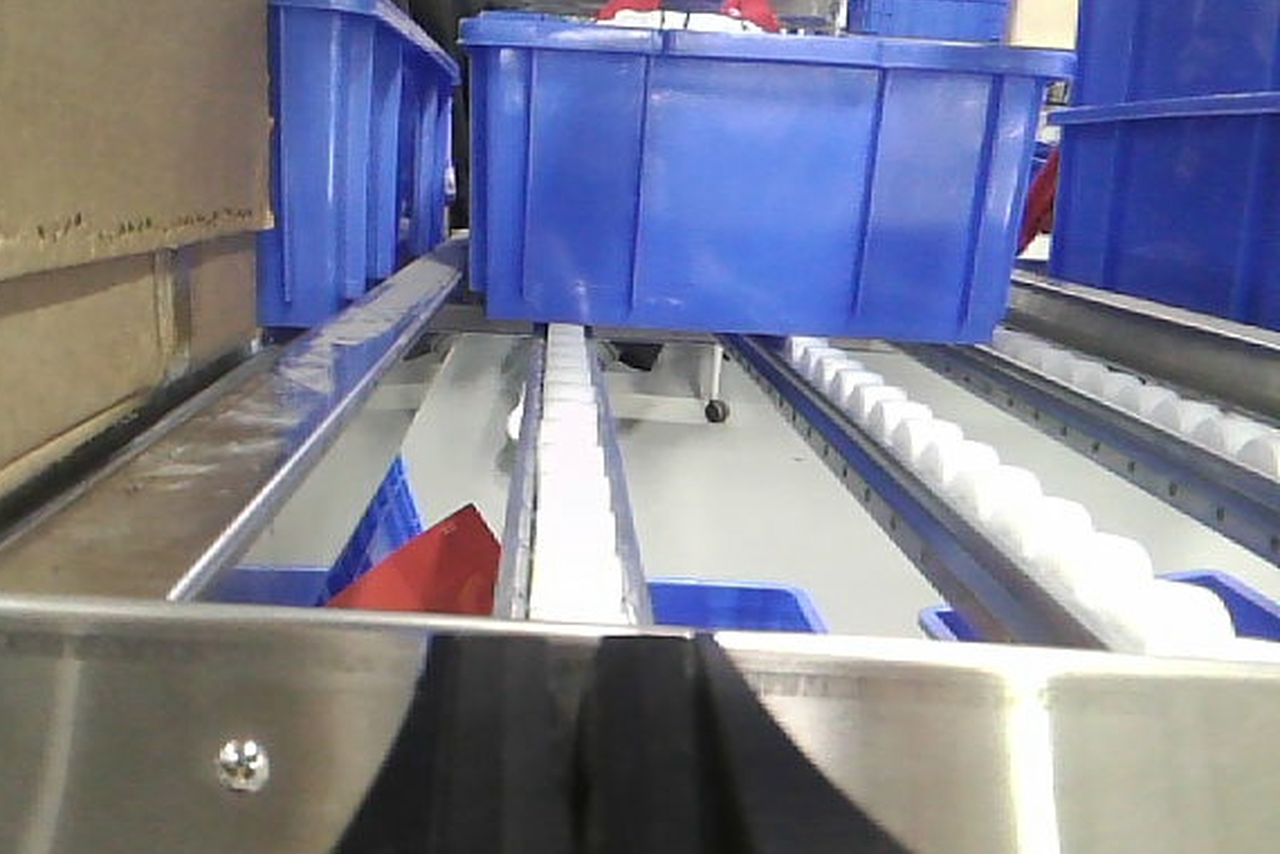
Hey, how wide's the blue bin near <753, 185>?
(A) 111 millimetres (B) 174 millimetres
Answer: (B)
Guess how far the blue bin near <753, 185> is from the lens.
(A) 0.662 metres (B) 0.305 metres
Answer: (A)
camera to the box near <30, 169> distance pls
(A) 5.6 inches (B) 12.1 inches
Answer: (B)
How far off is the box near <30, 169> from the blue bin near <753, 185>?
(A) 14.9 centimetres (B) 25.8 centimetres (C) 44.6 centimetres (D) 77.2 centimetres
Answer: (C)
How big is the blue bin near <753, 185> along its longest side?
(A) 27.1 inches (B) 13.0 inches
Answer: (B)
